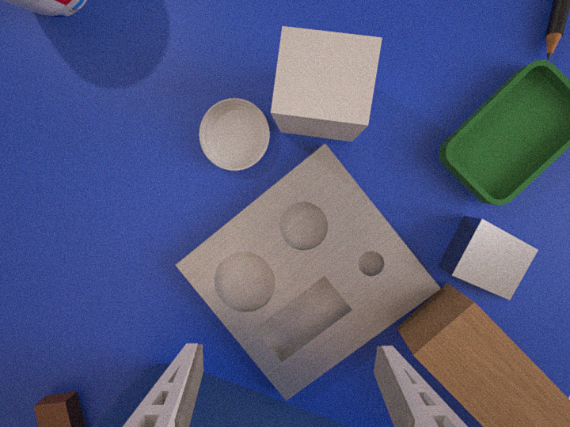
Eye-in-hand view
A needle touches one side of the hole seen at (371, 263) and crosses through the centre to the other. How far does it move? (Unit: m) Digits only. 0.02
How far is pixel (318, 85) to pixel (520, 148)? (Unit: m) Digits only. 0.16
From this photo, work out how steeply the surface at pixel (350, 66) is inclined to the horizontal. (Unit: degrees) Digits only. 0
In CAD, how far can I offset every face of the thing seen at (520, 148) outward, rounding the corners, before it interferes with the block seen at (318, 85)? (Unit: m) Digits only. 0.06
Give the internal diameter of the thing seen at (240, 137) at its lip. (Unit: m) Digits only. 0.05
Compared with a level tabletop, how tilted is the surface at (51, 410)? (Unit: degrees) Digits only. 0
